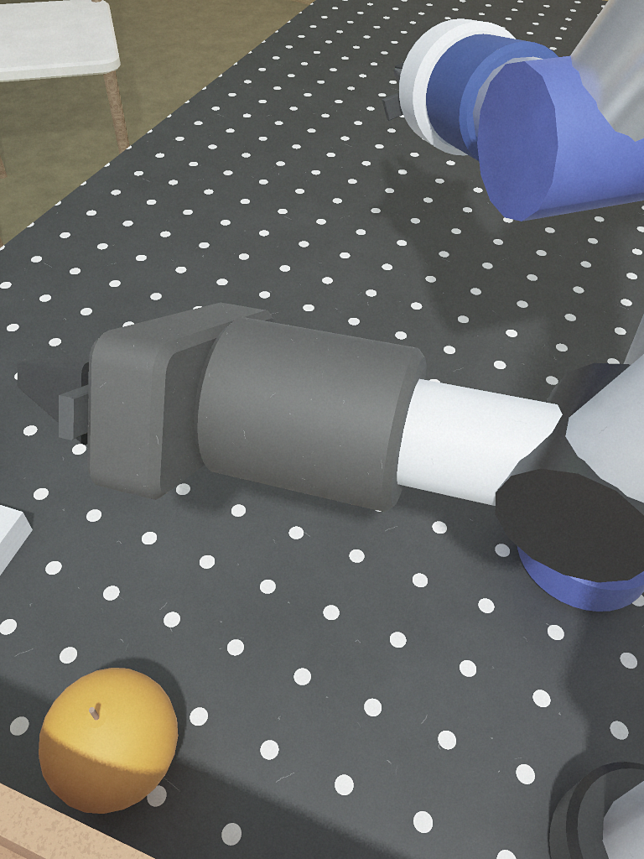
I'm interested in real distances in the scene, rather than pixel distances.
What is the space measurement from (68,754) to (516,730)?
0.229m

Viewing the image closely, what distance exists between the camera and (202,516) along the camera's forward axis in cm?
45.7

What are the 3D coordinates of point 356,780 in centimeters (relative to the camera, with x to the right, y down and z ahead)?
(1.8, 18.1, 35.5)

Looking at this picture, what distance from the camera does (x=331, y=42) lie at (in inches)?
38.71

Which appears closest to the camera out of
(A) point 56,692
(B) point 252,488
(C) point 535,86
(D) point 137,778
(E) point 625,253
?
(C) point 535,86

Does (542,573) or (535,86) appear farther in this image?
(542,573)

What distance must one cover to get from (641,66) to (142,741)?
13.60 inches

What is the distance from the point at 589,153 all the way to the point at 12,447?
41.0 centimetres

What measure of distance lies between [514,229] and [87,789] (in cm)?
60.2

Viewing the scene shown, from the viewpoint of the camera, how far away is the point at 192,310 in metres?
0.298

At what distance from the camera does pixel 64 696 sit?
32.7cm

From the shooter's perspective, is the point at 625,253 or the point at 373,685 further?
the point at 625,253

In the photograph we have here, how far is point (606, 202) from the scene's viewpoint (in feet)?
1.003

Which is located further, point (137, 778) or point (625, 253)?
point (625, 253)

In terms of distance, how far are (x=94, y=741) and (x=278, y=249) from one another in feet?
1.536

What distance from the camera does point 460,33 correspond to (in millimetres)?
396

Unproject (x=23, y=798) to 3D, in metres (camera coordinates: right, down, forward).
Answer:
(-0.103, 0.127, 0.238)

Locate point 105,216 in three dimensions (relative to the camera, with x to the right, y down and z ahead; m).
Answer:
(-0.214, -0.211, 0.682)

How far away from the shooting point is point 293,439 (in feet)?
0.817

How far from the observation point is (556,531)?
242 mm

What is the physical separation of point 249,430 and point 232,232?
1.517 ft

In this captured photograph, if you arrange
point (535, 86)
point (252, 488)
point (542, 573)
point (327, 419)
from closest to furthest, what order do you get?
point (327, 419) → point (535, 86) → point (542, 573) → point (252, 488)

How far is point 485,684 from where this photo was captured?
389 millimetres
